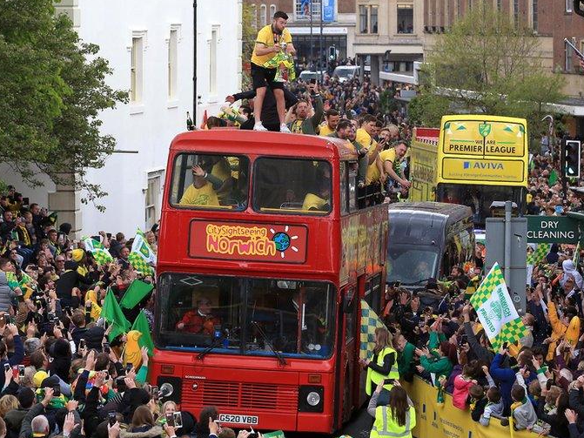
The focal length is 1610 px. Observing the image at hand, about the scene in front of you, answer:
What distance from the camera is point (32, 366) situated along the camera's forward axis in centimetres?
1647

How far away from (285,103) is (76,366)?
673 centimetres

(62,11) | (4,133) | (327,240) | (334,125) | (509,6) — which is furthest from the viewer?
(509,6)

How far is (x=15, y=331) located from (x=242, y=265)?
3019 millimetres

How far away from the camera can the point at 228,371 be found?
761 inches

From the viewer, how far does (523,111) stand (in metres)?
57.7

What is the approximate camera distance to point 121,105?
131 feet

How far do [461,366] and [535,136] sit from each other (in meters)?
40.6

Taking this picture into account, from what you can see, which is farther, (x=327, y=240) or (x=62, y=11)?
(x=62, y=11)

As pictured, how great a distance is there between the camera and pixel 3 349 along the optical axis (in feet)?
55.9

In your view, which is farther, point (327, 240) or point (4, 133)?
point (4, 133)

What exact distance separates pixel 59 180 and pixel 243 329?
1485cm

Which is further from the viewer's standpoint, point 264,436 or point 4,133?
point 4,133

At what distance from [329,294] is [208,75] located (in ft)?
105

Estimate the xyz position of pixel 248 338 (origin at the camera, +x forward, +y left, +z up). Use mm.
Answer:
(19391, 525, -1439)

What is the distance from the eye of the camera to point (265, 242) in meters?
19.3

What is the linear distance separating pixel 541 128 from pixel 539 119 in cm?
38

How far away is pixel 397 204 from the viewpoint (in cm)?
3375

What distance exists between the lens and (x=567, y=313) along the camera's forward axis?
2631 centimetres

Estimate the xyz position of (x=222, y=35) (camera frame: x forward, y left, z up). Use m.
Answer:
(52.72, 2.29, 6.03)

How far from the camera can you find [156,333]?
19.5 metres

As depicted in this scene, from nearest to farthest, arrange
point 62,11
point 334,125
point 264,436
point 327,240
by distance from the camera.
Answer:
point 264,436 < point 327,240 < point 334,125 < point 62,11

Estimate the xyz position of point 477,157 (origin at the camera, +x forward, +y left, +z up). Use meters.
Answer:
(38.62, -4.46, 1.49)
